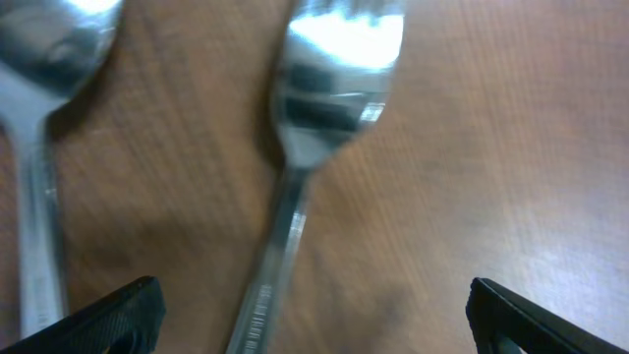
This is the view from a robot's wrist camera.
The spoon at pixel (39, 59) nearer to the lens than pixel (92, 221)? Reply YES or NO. YES
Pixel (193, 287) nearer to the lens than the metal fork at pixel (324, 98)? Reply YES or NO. NO
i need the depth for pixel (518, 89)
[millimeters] The distance between the lens and pixel (518, 89) is 105 millimeters.
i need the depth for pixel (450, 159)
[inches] The distance between the lens and pixel (450, 159) is 4.3 inches.
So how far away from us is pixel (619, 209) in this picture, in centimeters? The camera sees pixel (619, 209) at a depth of 12.5 centimeters.
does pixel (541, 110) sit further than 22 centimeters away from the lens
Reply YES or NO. NO
